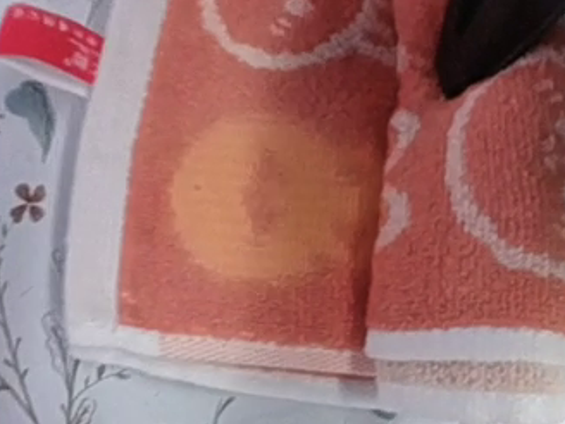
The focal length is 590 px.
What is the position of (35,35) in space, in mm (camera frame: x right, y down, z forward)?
(-61, -43, 131)

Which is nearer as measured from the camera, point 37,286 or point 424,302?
point 424,302

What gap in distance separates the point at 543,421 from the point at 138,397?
9.7 cm

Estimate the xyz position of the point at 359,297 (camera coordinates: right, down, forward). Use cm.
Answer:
(1.7, 1.9, 13.1)

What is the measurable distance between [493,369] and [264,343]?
0.053 meters

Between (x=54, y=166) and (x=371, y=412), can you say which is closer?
(x=371, y=412)

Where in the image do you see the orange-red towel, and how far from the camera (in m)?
(266, 200), 0.136 m

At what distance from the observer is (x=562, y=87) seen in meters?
0.106

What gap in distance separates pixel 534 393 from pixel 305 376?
0.177 feet

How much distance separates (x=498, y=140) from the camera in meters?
0.107

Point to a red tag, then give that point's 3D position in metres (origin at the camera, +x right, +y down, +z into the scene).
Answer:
[52,45], at (-0.057, -0.040, 0.133)

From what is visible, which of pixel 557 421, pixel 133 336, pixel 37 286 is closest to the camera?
pixel 557 421

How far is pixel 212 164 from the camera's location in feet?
0.449

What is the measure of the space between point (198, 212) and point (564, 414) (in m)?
0.090

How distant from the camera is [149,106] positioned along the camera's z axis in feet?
0.456

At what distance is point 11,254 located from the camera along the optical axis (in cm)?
15.5

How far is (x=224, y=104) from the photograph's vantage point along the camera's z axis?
0.140 metres

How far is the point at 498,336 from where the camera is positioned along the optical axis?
0.097 meters

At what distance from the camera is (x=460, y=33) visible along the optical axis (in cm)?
11.8
